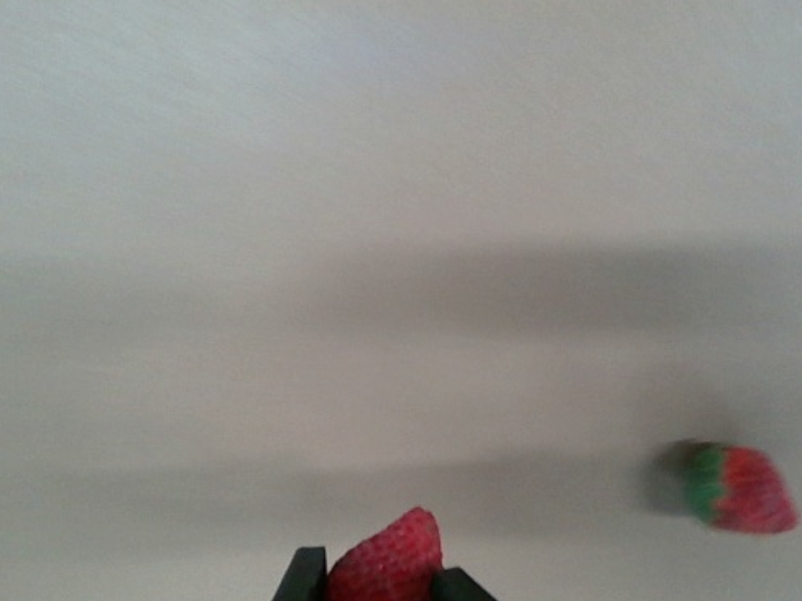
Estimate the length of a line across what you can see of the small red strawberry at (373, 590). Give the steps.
True size ≈ 2.4 cm
Opposite edges: (326, 585), (430, 598)
Size in the image = √((430 - 326)² + (598 - 585)²) = 105 px
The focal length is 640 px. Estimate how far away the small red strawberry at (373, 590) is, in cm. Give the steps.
Distance = focal length × true size / size in the image = 640 × 2.4 / 105 = 14.6 cm
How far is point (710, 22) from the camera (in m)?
0.20
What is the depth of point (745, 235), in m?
0.22
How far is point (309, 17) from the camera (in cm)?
19.4
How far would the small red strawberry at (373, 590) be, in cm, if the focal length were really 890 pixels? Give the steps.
Distance = focal length × true size / size in the image = 890 × 2.4 / 105 = 20.3 cm
